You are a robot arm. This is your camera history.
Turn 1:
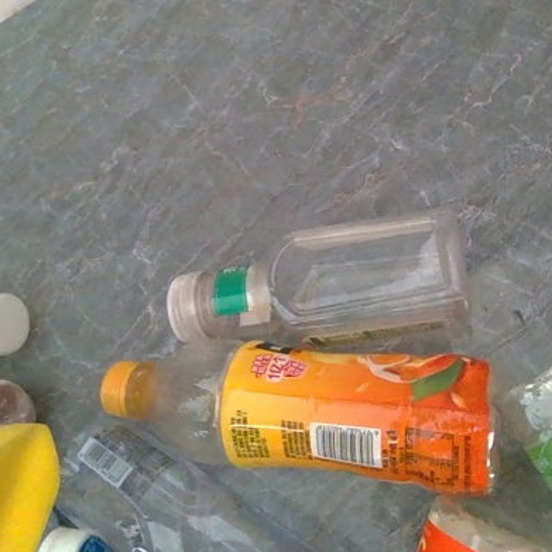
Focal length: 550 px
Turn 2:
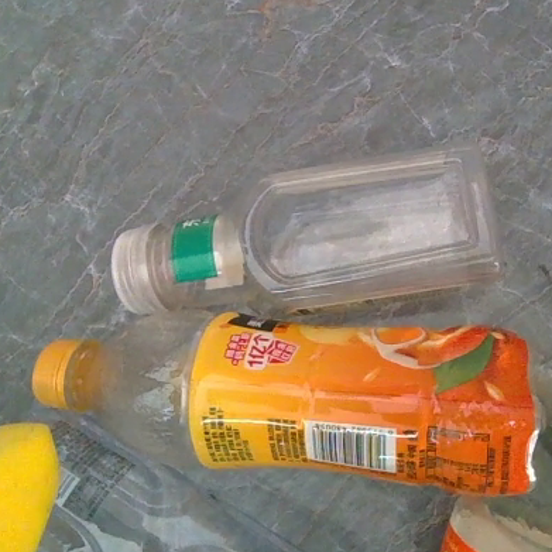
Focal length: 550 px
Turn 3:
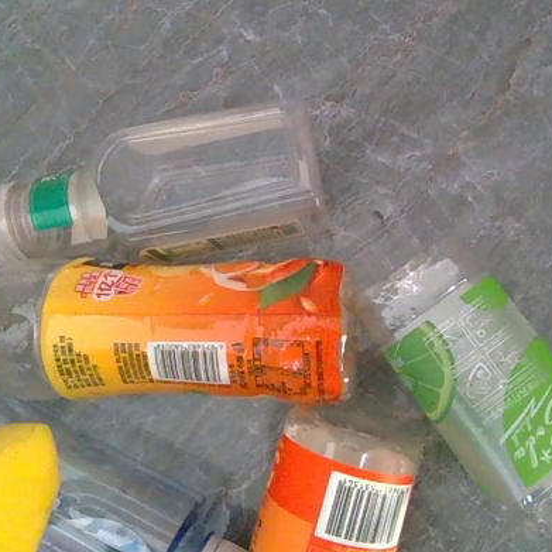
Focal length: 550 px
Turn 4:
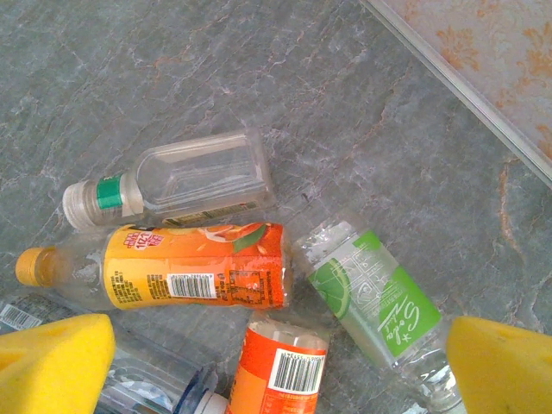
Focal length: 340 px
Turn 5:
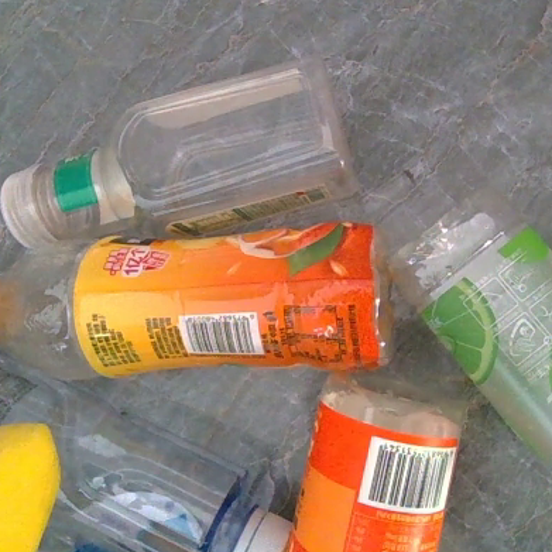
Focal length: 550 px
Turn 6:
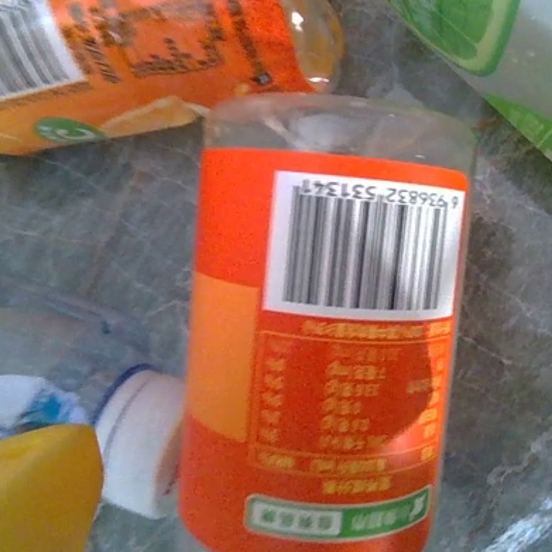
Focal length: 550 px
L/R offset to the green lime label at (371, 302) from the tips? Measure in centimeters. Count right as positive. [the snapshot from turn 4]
5.8
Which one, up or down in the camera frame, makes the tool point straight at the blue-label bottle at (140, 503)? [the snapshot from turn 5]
down
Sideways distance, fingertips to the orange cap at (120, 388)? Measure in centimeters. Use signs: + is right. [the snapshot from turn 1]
-11.1
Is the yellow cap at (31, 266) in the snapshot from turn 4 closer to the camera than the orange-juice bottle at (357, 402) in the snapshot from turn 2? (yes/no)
no
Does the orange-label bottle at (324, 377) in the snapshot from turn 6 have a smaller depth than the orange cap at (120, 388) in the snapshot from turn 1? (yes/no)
yes
